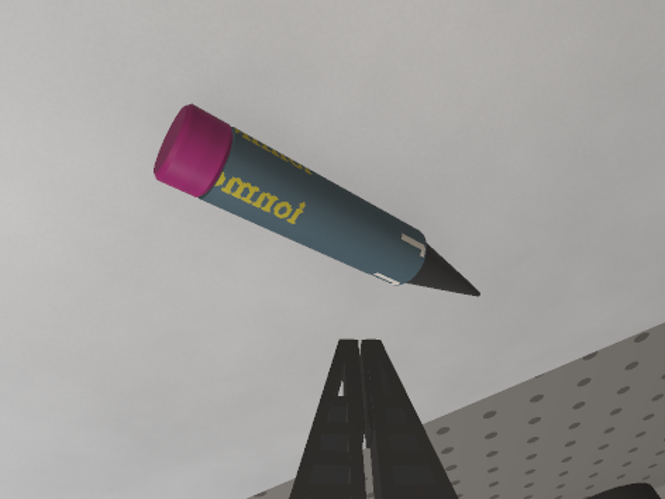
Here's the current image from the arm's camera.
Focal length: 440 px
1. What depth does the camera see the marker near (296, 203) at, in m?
The depth is 0.099 metres.
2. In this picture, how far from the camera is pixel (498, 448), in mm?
I'd estimate 256 millimetres.
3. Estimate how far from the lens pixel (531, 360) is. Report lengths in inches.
Close to 7.8 inches.
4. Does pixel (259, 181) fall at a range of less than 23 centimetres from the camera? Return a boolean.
True
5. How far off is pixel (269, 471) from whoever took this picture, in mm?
Estimated at 212 millimetres.
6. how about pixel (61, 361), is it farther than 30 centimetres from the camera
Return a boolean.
False
